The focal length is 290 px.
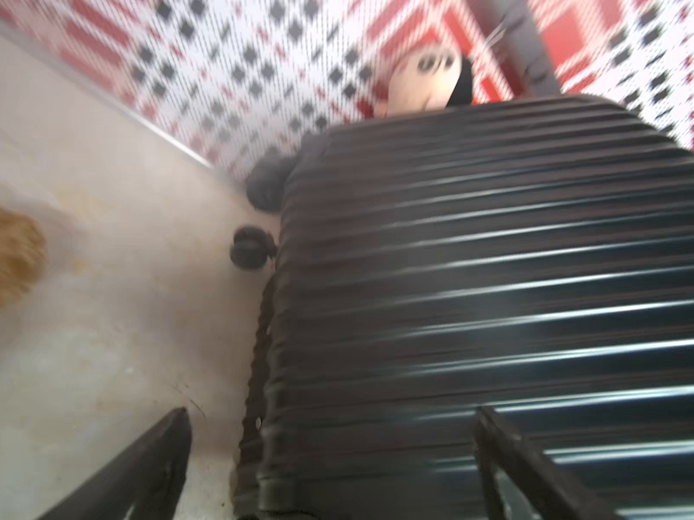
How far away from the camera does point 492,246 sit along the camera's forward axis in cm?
20.2

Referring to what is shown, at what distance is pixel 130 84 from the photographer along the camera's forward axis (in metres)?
0.426

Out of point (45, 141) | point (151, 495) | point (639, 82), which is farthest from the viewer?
point (639, 82)

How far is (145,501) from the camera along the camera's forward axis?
0.077m

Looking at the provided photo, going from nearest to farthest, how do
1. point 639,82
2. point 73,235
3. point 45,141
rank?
point 73,235 < point 45,141 < point 639,82

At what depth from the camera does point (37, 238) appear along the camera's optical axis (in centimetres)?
19.4

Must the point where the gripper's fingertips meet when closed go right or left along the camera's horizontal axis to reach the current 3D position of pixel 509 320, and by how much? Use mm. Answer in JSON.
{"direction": "right", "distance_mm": 99}

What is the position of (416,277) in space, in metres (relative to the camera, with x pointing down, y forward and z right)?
(0.011, 0.190, 0.044)

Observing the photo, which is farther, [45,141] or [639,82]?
[639,82]

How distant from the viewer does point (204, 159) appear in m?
0.512

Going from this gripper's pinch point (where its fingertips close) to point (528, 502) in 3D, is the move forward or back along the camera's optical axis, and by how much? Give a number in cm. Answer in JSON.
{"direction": "back", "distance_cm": 2.5}

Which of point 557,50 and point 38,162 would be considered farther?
point 557,50

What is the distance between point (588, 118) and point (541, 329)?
0.233 meters

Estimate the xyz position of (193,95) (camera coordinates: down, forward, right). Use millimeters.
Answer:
(-247, 449, -247)

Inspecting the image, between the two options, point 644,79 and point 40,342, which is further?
point 644,79

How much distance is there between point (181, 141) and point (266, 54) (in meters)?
0.207

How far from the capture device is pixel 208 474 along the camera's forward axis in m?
0.283

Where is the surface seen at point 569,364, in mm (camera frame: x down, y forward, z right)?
(52, 163, 117)

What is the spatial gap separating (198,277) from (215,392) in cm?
14.1

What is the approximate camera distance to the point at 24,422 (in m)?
0.208

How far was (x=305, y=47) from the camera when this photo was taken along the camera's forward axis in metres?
0.417

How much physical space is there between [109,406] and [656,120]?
85.5cm

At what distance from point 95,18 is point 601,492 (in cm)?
64.9

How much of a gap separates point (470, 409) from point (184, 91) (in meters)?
0.538

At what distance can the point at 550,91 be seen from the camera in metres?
0.438

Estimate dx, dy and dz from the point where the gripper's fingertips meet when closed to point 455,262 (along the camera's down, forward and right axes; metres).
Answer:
(-0.048, 0.099, 0.076)

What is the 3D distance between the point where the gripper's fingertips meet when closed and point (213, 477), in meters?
0.274
